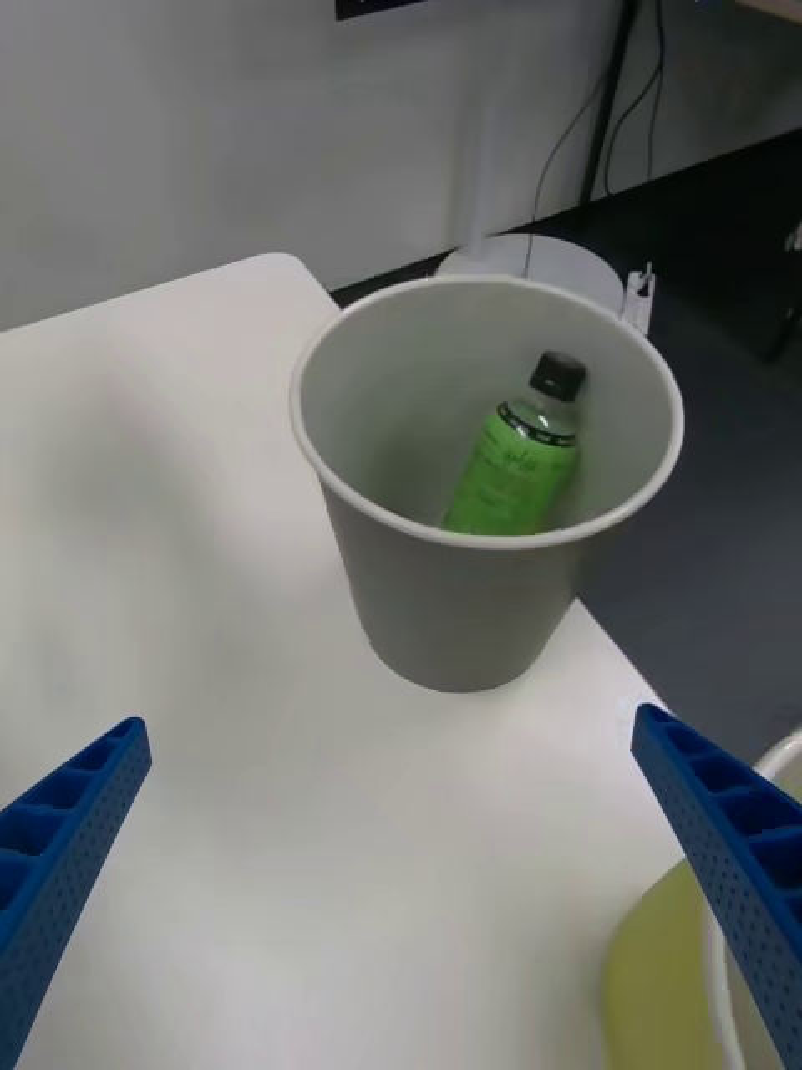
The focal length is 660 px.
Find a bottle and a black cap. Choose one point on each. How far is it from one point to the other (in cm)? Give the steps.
Bottle: pixel (518, 462), depth ≈ 41.2 cm
Black cap: pixel (560, 377), depth ≈ 40.9 cm
Offset in the image plane ≈ 5.9 cm
Depth offset = 41.2 - 40.9 = 0.3 cm
Total distance = √(offset in the image plane² + depth offset²) = √(5.9² + 0.3²) = 5.9 cm
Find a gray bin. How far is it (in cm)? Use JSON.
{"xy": [388, 413], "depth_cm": 46.1}
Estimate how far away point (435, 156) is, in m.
1.841
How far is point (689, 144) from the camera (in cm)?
232.5
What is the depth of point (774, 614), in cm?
135.5
